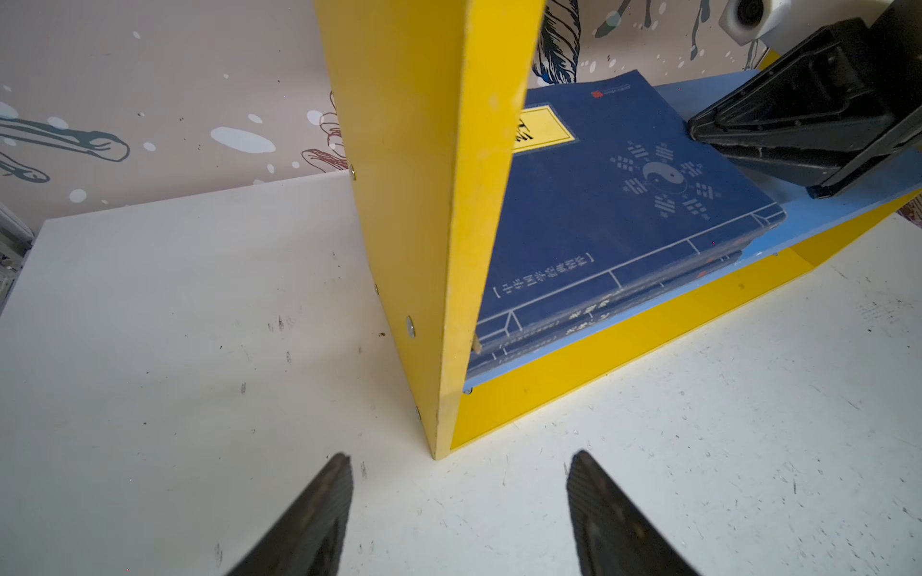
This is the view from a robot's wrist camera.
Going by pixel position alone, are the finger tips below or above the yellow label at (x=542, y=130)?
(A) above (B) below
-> B
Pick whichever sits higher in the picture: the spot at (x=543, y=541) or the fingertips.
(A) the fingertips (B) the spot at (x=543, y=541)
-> A
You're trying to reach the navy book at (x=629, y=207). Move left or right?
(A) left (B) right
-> B
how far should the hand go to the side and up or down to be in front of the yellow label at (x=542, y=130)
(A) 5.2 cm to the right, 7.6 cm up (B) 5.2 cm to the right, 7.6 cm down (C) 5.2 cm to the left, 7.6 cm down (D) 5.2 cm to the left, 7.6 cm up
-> A
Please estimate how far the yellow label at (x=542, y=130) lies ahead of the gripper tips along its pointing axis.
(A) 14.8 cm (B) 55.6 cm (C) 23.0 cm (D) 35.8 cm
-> A
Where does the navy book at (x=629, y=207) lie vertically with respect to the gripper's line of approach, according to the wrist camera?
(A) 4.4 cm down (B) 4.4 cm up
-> B
